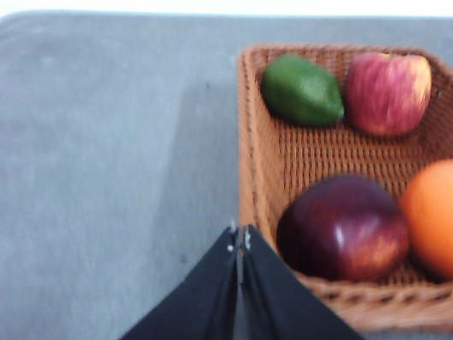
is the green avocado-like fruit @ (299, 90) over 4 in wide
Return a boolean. False
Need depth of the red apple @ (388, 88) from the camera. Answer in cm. 31.8 cm.
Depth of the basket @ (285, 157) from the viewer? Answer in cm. 32.9 cm.
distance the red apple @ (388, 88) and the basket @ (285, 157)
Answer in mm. 101 mm.
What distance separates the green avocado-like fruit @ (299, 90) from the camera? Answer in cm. 34.1 cm.
